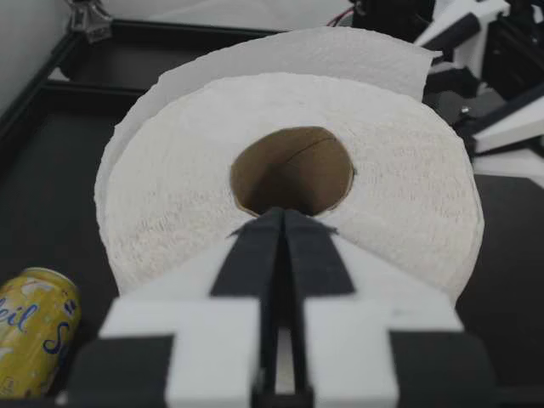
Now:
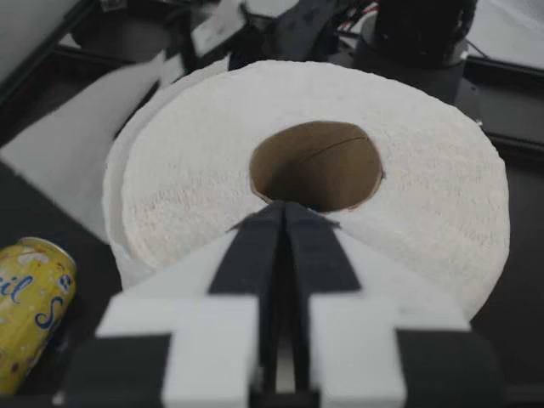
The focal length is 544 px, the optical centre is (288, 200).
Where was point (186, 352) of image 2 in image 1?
on the gripper
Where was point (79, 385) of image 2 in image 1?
on the gripper
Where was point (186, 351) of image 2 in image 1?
on the gripper
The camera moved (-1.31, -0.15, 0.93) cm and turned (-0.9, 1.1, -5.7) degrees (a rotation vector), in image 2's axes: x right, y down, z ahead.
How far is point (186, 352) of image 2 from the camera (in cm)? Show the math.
Match in image 1: it moves with the camera, so can't triangulate
Estimated depth ~ 6.1 cm
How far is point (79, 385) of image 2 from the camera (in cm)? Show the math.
Match in image 1: it moves with the camera, so can't triangulate
Estimated depth ~ 5.8 cm
